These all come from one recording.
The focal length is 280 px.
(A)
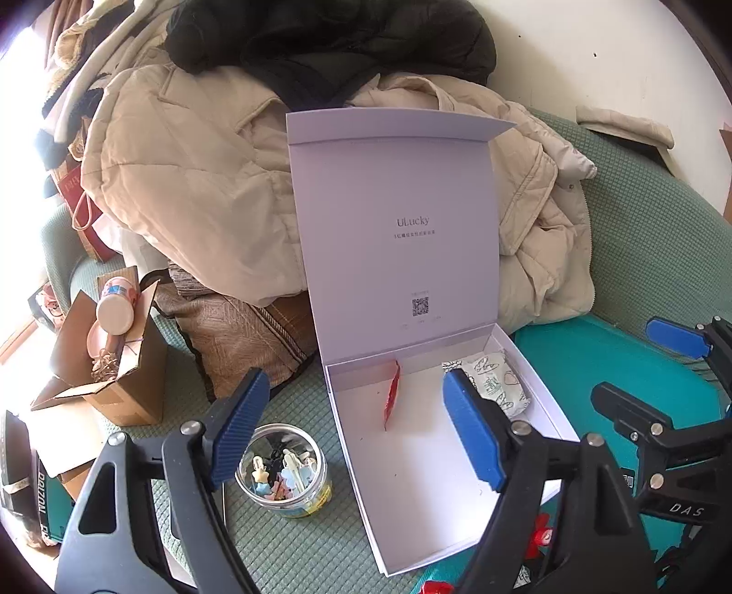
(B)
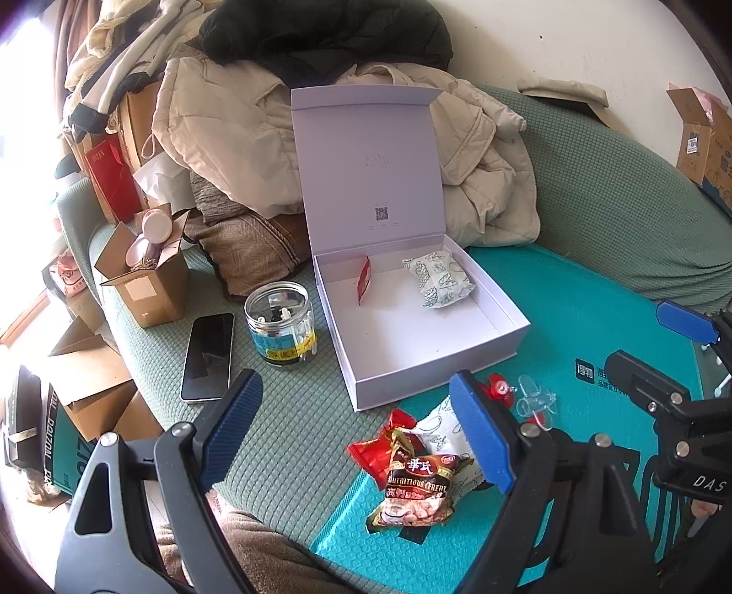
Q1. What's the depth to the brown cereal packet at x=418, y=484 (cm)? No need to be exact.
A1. about 19 cm

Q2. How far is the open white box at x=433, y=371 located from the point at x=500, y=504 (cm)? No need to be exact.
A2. about 17 cm

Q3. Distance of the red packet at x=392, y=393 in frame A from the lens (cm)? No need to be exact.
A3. about 28 cm

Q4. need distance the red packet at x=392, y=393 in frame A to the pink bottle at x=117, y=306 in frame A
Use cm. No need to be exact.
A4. about 32 cm

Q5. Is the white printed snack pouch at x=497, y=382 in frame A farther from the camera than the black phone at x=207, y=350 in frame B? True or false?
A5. false

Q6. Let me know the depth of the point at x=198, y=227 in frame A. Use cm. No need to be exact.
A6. about 19 cm

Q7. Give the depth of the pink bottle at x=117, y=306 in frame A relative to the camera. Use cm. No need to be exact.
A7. about 23 cm

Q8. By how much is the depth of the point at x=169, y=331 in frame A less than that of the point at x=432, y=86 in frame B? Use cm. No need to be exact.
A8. 7 cm

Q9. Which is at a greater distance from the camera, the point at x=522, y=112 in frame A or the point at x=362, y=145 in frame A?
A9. the point at x=522, y=112 in frame A

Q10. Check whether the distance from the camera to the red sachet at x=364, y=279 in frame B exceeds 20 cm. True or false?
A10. true

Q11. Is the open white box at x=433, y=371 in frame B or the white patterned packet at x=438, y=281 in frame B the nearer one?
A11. the open white box

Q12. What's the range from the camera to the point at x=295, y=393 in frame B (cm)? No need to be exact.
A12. about 30 cm

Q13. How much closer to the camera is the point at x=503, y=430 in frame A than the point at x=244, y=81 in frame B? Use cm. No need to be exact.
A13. 27 cm

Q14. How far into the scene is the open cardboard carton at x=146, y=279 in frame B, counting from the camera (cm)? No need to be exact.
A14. about 31 cm

